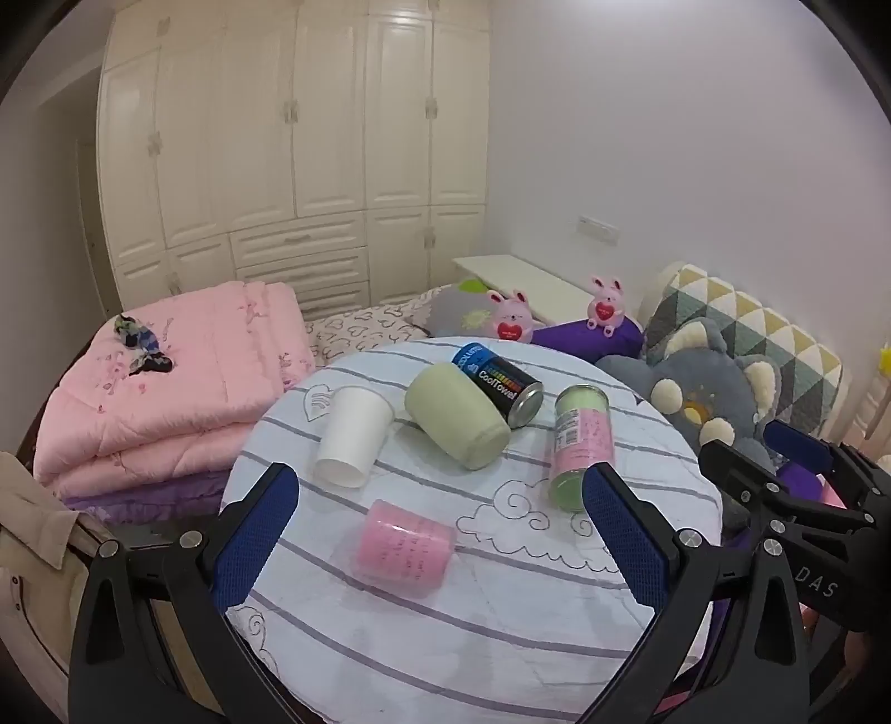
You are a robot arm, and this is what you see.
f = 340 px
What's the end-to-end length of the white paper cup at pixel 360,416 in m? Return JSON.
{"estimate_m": 0.102}
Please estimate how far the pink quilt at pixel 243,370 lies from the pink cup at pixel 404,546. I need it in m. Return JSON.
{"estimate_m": 0.768}
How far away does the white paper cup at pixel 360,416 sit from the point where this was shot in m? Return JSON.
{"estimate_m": 0.330}
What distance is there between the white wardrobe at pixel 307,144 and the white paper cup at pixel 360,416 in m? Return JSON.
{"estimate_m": 1.765}
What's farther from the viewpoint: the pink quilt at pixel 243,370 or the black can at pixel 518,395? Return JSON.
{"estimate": "pink quilt"}
